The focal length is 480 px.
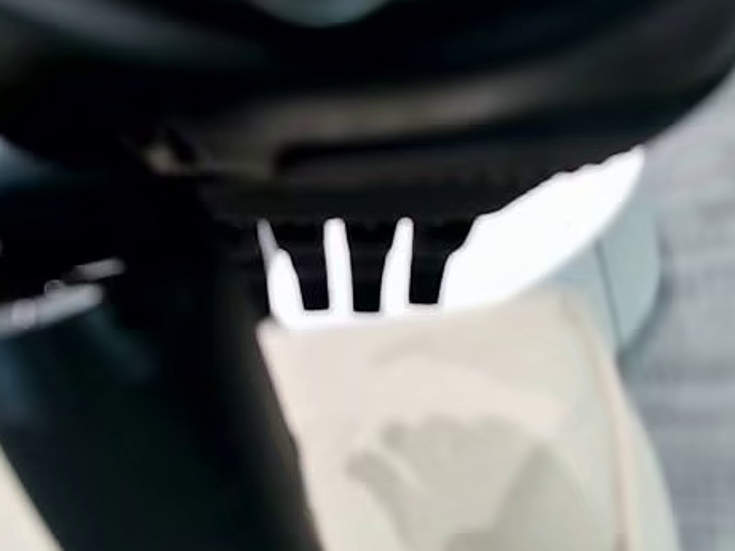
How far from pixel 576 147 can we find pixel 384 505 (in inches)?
8.88

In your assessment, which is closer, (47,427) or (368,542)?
(47,427)

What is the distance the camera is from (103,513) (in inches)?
2.76

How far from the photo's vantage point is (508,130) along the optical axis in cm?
6.4

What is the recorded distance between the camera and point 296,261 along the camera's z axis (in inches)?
5.00

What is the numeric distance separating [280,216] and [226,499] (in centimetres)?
4.6

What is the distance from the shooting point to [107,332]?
6.1cm

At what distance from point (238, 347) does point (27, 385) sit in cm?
2.7

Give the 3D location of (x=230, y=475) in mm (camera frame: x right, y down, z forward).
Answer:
(-22, 32, 74)

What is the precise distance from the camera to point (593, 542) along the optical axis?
20.6 centimetres

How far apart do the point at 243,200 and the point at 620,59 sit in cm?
5.0

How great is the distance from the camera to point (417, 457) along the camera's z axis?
0.838 ft

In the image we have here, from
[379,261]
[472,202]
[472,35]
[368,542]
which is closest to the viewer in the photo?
[472,35]

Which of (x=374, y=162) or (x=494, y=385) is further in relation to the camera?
(x=494, y=385)

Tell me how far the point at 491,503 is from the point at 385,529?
0.181 ft

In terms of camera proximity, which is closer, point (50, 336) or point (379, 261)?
point (50, 336)

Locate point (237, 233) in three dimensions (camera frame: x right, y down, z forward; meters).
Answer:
(-0.027, -0.008, 0.100)

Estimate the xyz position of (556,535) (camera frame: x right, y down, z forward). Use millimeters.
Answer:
(85, 116, 207)

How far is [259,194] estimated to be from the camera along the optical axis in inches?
2.74

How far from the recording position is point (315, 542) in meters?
0.09

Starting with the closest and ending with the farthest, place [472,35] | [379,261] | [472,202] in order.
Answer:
[472,35] < [472,202] < [379,261]

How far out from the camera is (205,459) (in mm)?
72
